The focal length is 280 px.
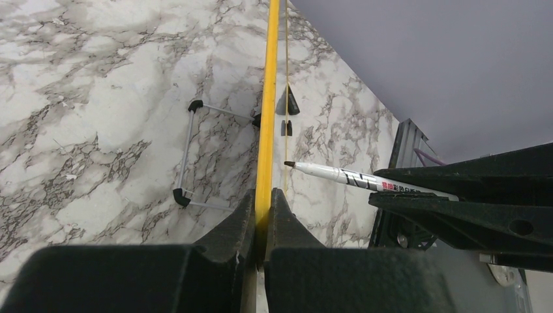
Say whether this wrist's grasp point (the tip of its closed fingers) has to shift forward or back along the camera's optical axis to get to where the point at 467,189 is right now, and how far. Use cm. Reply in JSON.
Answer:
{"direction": "forward", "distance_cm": 3.3}

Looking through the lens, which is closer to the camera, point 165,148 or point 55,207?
point 55,207

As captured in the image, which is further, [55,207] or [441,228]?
[55,207]

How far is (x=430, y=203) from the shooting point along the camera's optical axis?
172mm

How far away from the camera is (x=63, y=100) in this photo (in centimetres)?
31.1

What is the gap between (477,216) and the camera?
0.158 metres

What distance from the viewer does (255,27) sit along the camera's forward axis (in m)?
0.578

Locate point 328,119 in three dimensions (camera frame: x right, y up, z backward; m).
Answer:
(0.105, 0.086, -0.597)

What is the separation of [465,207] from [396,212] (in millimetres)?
44

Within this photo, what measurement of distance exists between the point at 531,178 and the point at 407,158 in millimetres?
602

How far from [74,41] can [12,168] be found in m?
0.175

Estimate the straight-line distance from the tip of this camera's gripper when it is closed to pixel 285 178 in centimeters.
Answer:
30.8

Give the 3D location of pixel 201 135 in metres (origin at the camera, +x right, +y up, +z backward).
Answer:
(-0.109, 0.033, -0.397)

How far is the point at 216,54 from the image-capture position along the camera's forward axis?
0.479m

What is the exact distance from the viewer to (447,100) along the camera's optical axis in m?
0.736

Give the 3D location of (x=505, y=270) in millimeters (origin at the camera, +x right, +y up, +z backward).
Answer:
(601, -295, -741)

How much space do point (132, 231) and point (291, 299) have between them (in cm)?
31.8

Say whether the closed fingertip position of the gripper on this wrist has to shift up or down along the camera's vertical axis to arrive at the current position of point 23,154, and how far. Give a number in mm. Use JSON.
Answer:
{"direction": "up", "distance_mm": 24}

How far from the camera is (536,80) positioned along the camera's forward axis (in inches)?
24.63

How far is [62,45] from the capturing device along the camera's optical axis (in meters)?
0.335

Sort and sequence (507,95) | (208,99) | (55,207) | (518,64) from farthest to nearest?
(507,95) → (518,64) → (208,99) → (55,207)

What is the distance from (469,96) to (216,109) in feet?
2.111

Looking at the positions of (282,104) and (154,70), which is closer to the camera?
(154,70)

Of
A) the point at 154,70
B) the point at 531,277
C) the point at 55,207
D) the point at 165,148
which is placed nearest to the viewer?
the point at 55,207

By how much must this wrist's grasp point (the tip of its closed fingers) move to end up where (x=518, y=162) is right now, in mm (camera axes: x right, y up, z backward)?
(141, 17, -7)

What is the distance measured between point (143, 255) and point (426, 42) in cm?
79.3

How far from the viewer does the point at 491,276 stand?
716 mm
